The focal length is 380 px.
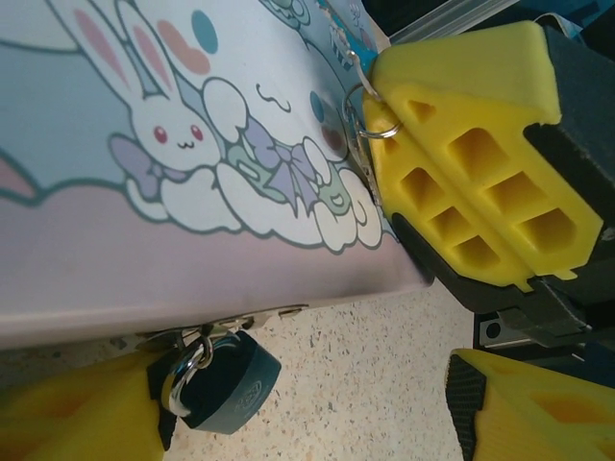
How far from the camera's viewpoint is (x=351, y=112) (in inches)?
3.70

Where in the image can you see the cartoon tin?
[192,260]

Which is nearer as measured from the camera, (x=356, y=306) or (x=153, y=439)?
(x=153, y=439)

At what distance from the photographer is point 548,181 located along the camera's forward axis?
0.07 metres

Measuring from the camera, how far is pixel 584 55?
8.7 cm

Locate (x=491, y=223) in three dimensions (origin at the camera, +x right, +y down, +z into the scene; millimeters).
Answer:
(44, -2, 88)

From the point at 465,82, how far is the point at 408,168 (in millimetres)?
24

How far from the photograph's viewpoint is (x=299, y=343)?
177 millimetres

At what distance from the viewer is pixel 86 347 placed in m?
0.10

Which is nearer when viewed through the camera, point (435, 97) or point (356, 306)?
point (435, 97)

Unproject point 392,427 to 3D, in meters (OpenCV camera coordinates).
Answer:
(0.052, 0.120, 0.225)

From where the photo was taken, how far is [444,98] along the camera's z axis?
7.8cm

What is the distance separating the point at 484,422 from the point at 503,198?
0.158 ft

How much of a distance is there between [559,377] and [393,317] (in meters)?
0.20

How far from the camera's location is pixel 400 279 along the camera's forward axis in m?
0.10

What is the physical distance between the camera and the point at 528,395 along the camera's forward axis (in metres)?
0.07

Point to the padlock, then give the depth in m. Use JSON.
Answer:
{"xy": [226, 379], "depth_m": 0.087}

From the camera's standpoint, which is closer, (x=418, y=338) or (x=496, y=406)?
(x=496, y=406)

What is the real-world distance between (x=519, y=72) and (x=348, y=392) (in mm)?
173
